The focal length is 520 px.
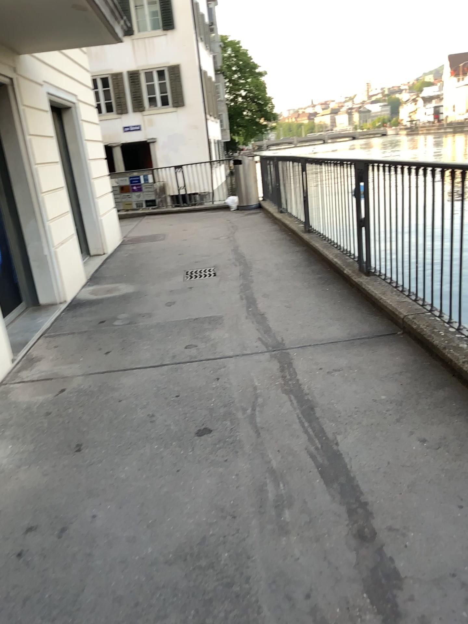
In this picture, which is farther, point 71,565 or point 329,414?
point 329,414

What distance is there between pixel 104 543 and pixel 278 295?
3110mm

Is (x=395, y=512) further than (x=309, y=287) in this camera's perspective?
No

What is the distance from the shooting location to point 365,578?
1684 mm

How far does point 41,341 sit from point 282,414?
2.40 m

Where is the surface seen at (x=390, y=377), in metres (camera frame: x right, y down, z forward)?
(0.89, 0.39, 2.98)

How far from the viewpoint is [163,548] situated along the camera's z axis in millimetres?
1911

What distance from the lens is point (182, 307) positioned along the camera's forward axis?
476 centimetres

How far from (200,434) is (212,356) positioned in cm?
102

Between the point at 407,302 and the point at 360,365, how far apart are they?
75cm

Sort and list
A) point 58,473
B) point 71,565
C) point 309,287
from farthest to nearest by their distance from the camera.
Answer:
point 309,287
point 58,473
point 71,565

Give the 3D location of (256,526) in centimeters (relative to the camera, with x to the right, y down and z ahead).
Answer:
(8, 82, 196)

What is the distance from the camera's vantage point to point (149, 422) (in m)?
2.81

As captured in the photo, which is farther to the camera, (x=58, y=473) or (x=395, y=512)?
(x=58, y=473)

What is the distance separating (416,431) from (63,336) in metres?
2.97

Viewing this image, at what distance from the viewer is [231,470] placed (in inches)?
91.3

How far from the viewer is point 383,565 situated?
67.8 inches

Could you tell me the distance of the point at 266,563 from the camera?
70.6 inches

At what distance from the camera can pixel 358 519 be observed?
76.0 inches

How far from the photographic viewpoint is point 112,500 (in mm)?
2209

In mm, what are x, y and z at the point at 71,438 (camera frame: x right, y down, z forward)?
(-863, 676, 2725)

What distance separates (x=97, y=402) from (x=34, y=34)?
3.29 m

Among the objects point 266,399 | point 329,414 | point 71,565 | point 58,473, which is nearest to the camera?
point 71,565
